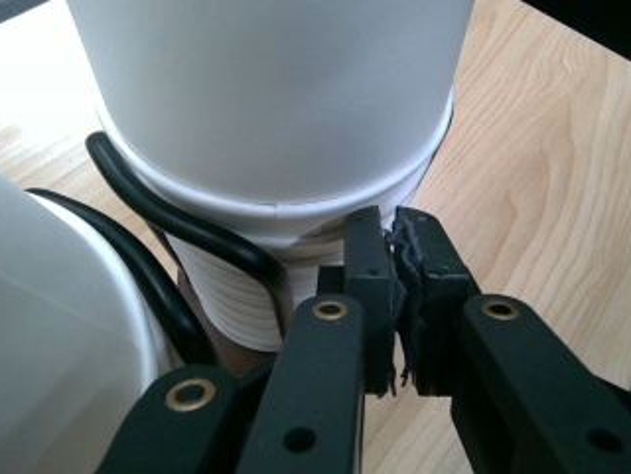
depth check: the spot at pixel (436, 326) vs the spot at pixel (213, 198), which is farther
Reply in plain English. The spot at pixel (213, 198) is deeper.
Tell me the distance between the camera and the spot at pixel (322, 309). (in cm) Reply in plain English. The spot at pixel (322, 309) sits about 7.4 cm away.
What depth does the camera see the spot at pixel (206, 216) at? (in cm) Reply in plain English. It's 10.4 cm away.
Tell me the distance from the viewpoint to the spot at pixel (206, 368). (in cm) Reply in plain English. Looks like 6.4 cm.
How much farther from the viewer is the spot at pixel (488, 79) than the spot at pixel (188, 239)? (in cm) Reply in plain English. The spot at pixel (488, 79) is farther by 21.4 cm.
How far do you reckon the spot at pixel (188, 239) is from the spot at pixel (206, 216)? (in cm) Reply in plain English. Roughly 0.7 cm.
